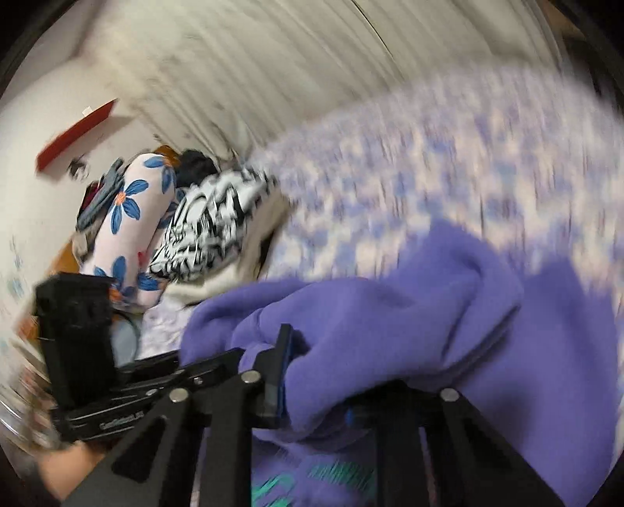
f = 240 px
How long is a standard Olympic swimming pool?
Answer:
A standard Olympic swimming pool is 50 metres long.
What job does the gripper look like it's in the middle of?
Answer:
Handling or folding laundry
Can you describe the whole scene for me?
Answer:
A black gripper is holding a bunched-up purple garment over a surface covered in a blue, purple and cream patterned fabric. A pile of clothes and fabrics sits to the left, including a white piece with blue flowers. Pale draped fabric hangs in the background, and there is a red object on the white wall.
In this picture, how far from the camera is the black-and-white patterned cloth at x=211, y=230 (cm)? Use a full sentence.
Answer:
From the viewpoint of this photo, the black-and-white patterned cloth at x=211, y=230 is 36.8 cm away.
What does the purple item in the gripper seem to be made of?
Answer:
It seems to be made of a soft, fleecy fabric.
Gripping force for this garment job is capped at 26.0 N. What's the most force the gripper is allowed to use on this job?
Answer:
26.0 N
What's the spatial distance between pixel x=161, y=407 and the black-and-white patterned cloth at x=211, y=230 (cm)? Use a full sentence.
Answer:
In the real scene, pixel x=161, y=407 and the black-and-white patterned cloth at x=211, y=230 are separated by 34.7 cm, point to point.
